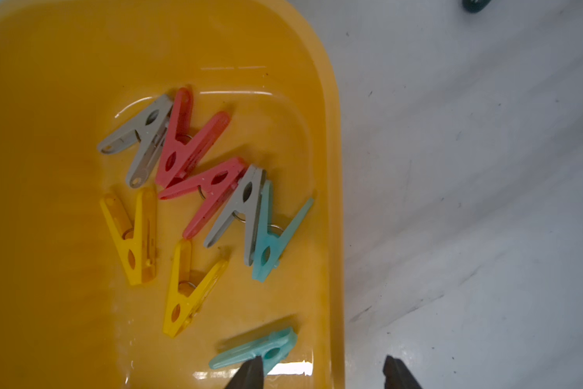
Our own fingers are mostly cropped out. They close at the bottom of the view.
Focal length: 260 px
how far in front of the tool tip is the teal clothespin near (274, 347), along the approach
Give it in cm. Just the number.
5.0
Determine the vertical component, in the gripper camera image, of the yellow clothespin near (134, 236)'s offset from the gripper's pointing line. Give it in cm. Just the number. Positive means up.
1.1
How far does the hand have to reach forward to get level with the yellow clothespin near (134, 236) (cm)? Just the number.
7.6
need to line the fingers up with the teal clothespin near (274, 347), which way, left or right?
left
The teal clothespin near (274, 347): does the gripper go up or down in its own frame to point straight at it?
down
